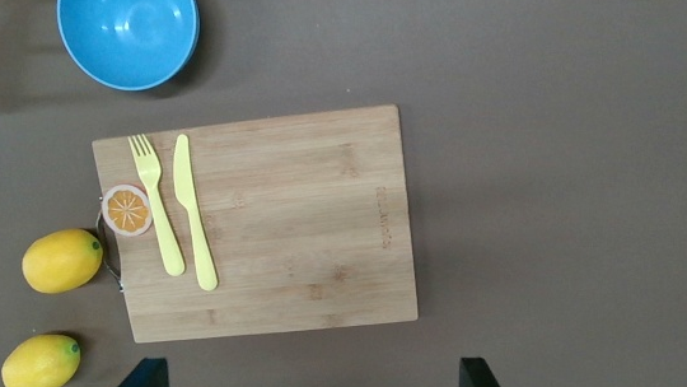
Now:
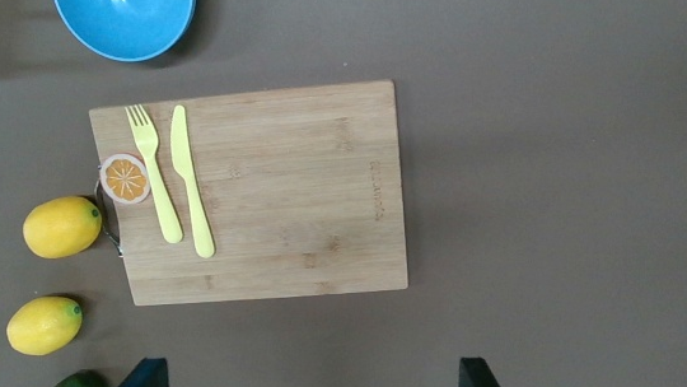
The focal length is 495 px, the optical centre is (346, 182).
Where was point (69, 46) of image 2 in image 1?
[74, 78]
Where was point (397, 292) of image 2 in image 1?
[407, 324]
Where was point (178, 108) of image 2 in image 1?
[181, 137]
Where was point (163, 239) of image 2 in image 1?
[165, 272]
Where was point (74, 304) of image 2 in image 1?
[72, 342]
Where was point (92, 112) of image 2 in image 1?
[95, 143]
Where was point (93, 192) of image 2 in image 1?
[95, 225]
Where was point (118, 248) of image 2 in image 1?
[119, 282]
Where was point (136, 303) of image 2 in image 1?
[136, 340]
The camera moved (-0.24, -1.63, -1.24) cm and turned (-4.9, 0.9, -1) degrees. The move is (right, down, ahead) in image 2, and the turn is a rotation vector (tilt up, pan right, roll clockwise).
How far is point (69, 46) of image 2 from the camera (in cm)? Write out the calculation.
Match in image 1: (74, 78)
Lens distortion: small
Corrected for the turn = (74, 78) rotated by (4.9, -0.9, 1) degrees = (60, 27)
Shift in y = 27 - 46 = -19 px
Pixels from centre = 27 - 182 = -155 px
Depth = (focal length × move down - pixels from centre × move ahead) / shift = (495 × (-1.63) - (-155) × (-1.24)) / (-19) = (-806.85 - 192.2) / (-19) = -999.05 / (-19) = 52.6 cm
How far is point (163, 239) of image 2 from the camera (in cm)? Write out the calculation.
Match in image 1: (165, 272)
Lens distortion: small
Corrected for the turn = (165, 272) rotated by (4.9, -0.9, 1) degrees = (157, 226)
Shift in y = 226 - 239 = -13 px
Pixels from centre = 226 - 182 = 44 px
Depth = (focal length × move down - pixels from centre × move ahead) / shift = (495 × (-1.63) - 44 × (-1.24)) / (-13) = (-806.85 - (-54.56)) / (-13) = -752.29 / (-13) = 57.9 cm
